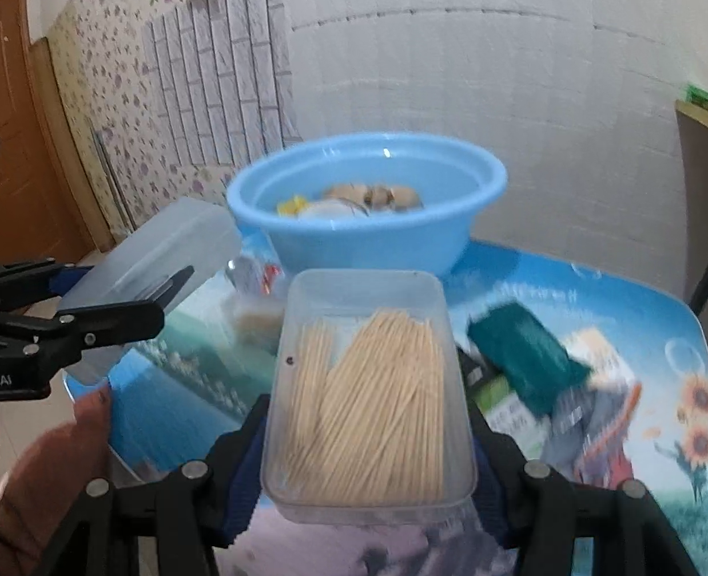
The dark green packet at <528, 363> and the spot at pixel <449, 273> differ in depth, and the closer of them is the dark green packet at <528, 363>.
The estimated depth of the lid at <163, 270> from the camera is 150 millimetres.
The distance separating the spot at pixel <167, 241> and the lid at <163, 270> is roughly 14 millimetres.
